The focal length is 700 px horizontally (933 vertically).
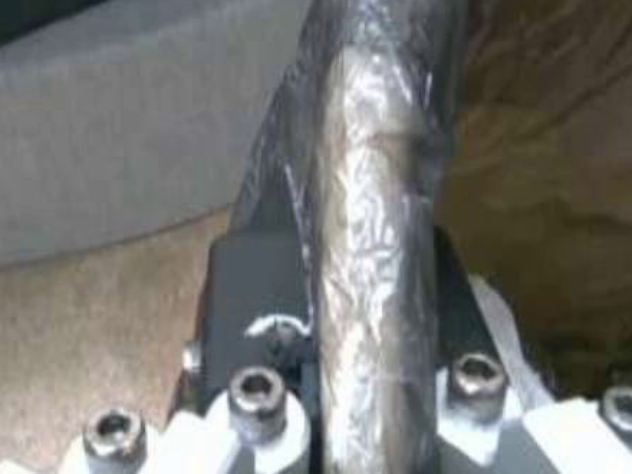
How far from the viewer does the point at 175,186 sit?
1.801ft

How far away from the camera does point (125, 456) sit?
88 millimetres

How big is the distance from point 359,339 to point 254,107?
45.4 cm

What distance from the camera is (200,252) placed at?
56.5 cm

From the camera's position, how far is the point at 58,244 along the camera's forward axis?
1.779 feet

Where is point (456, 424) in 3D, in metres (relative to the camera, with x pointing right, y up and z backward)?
(0.019, -0.020, -0.102)

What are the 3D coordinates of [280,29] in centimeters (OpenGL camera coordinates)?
(-2.7, 11.5, -51.7)

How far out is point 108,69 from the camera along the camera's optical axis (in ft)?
1.537

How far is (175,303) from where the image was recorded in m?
0.538

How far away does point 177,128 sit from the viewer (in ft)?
1.706

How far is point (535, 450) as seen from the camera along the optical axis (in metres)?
0.087

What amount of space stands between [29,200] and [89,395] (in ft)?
0.395

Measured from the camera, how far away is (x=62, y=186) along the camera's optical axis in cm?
51.0

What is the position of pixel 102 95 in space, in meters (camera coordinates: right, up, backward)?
(-0.151, 0.075, -0.478)
